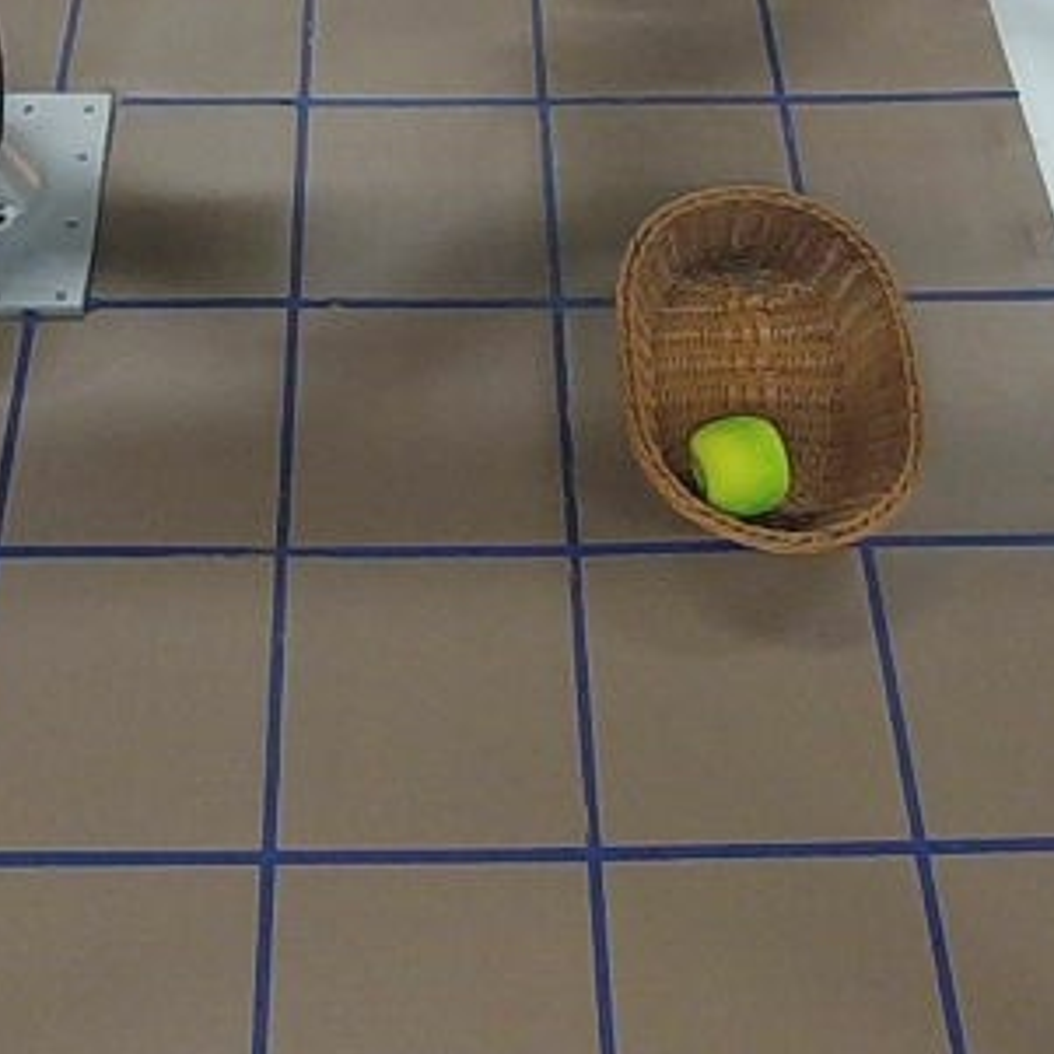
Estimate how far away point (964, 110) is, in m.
1.29
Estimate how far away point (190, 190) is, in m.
1.25
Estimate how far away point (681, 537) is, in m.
1.06
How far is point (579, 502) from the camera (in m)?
1.09
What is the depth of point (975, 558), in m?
1.05
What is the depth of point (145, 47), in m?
1.34
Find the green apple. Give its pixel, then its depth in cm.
(740, 463), 99.8 cm
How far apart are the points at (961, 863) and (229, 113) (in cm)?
91.9
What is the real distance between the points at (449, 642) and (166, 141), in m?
0.58
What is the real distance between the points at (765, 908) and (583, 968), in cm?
13.9
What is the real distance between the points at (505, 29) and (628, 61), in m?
0.13
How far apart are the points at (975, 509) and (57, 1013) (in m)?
0.81
